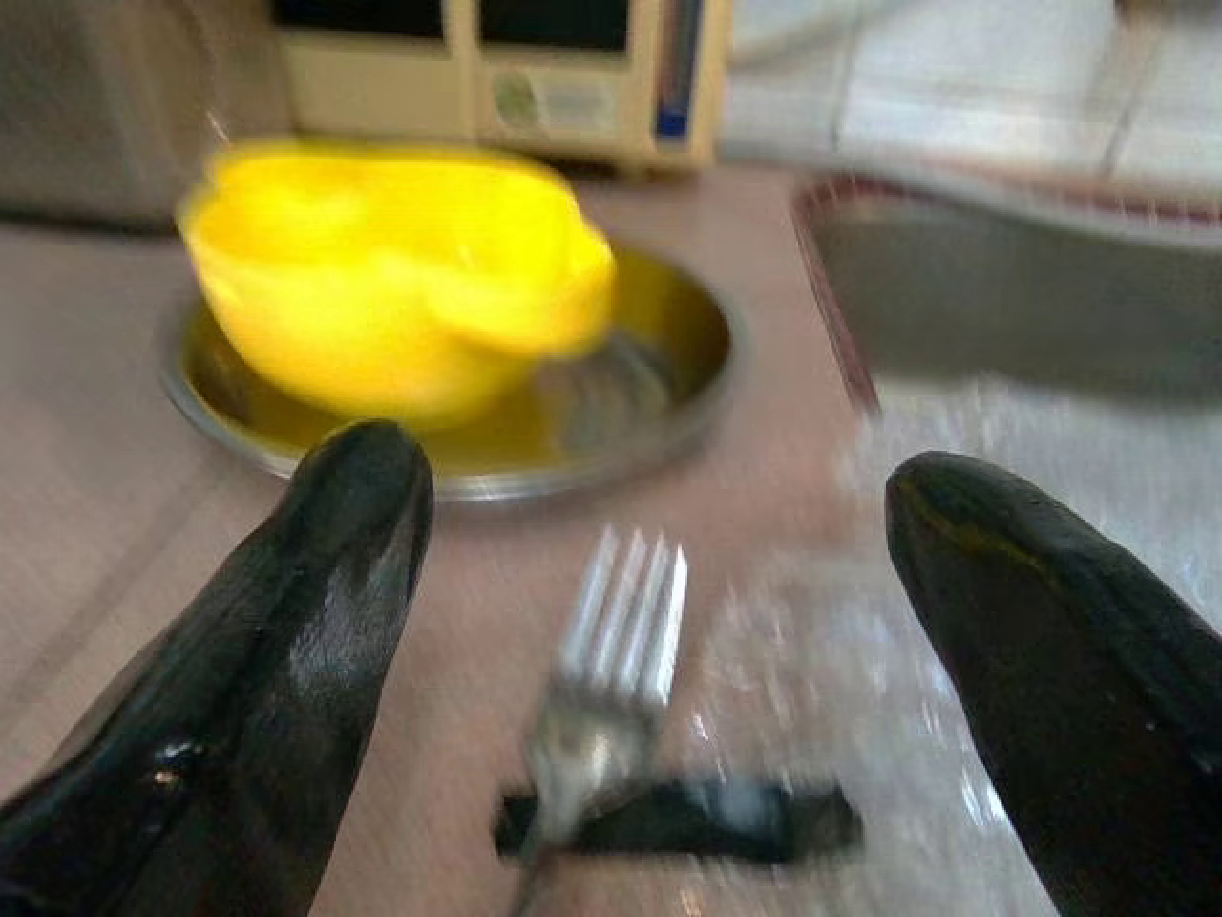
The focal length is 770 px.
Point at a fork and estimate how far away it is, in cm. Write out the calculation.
Pixel: (592, 740)
Endpoints: (539, 709), (652, 749)
Span in the image = √((652 - 539)² + (749 - 709)²) = 120 px
Actual span ≈ 2.5 cm
Depth = focal length × actual span / span in the image = 770 × 2.5 / 120 = 16.0 cm
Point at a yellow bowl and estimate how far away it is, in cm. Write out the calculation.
Pixel: (388, 281)
Endpoints: (198, 274), (610, 298)
Span in the image = √((610 - 198)² + (298 - 274)²) = 413 px
Actual span ≈ 10.2 cm
Depth = focal length × actual span / span in the image = 770 × 10.2 / 413 = 19.0 cm
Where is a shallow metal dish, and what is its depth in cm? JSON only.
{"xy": [604, 415], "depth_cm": 23.5}
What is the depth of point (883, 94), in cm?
51.5
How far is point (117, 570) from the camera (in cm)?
18.0
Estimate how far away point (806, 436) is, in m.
0.24
